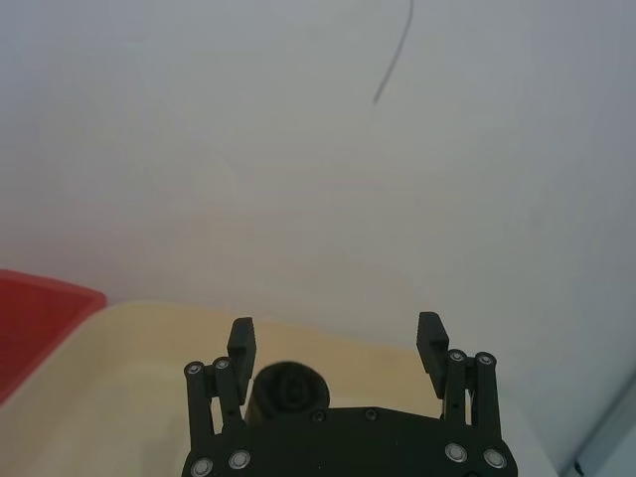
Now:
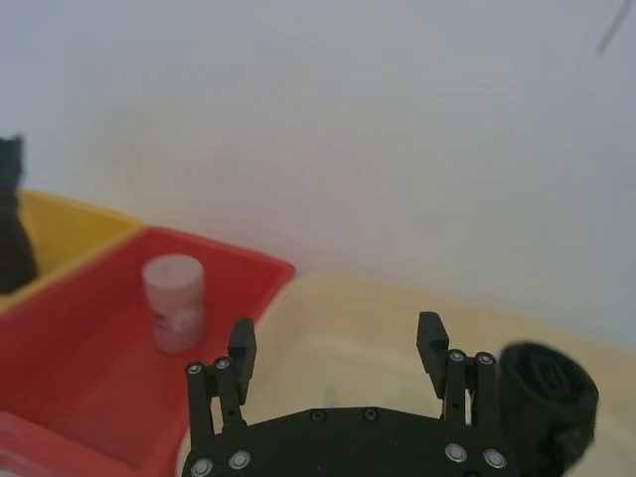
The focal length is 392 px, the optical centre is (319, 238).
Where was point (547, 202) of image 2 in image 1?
[353, 242]
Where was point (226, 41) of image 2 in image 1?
[42, 77]
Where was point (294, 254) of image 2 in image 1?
[129, 291]
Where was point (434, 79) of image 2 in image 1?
[251, 132]
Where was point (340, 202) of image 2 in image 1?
[173, 240]
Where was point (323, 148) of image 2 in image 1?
[152, 188]
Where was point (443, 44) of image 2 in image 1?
[256, 104]
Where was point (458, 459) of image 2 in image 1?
on the gripper
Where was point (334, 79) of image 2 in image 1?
[159, 125]
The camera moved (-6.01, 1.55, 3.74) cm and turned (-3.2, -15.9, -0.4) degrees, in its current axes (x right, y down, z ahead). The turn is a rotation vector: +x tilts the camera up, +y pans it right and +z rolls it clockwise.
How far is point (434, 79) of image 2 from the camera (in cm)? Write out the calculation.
Same point in image 1: (251, 132)
Lens distortion: small
Corrected for the turn = (251, 132) rotated by (3.2, 15.9, 0.4) degrees = (361, 109)
Shift in x = 361 - 434 = -73 px
Pixels from centre = 361 - 319 = 42 px
Depth = (focal length * move right - pixels from centre * move ahead) / shift = (392 * (-6.01) - 42 * 3.74) / (-73) = (-2355.92 - 157.08) / (-73) = -2513 / (-73) = 34.4 cm
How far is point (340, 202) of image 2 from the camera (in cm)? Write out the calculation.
Same point in image 1: (173, 240)
Lens distortion: small
Corrected for the turn = (173, 240) rotated by (3.2, 15.9, 0.4) degrees = (288, 218)
Shift in x = 288 - 340 = -52 px
Pixels from centre = 288 - 319 = -31 px
Depth = (focal length * move right - pixels from centre * move ahead) / shift = (392 * (-6.01) - (-31) * 3.74) / (-52) = (-2355.92 - (-115.94)) / (-52) = -2239.98 / (-52) = 43.1 cm
